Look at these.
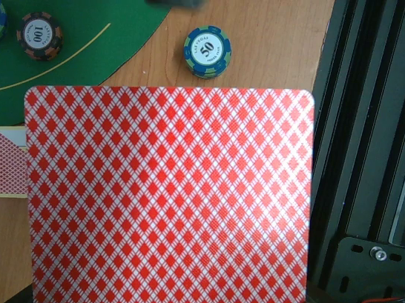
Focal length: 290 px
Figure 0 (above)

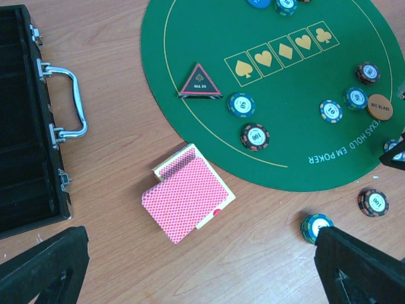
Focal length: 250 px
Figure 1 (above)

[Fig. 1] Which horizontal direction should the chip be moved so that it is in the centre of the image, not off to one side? Left.
